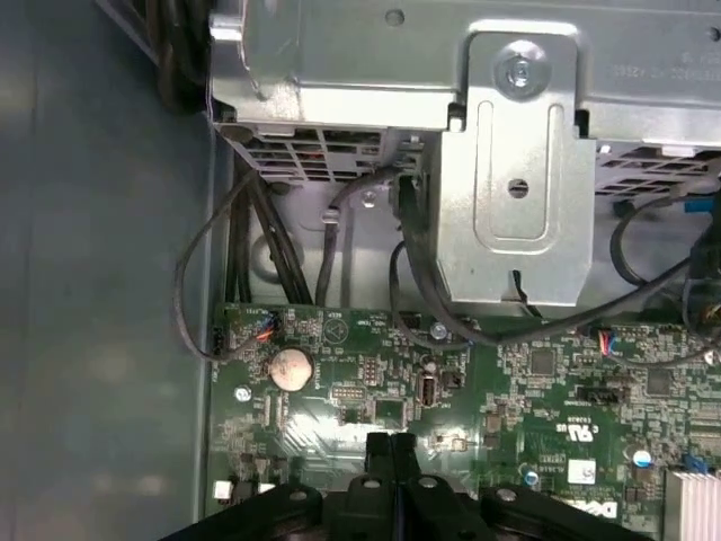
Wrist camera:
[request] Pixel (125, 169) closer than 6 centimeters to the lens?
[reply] no
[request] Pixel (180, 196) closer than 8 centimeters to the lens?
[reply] no
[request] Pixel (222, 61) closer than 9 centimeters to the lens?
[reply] no
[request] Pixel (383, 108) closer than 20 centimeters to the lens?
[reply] yes
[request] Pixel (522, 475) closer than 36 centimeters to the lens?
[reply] yes
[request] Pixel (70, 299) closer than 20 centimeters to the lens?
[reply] yes
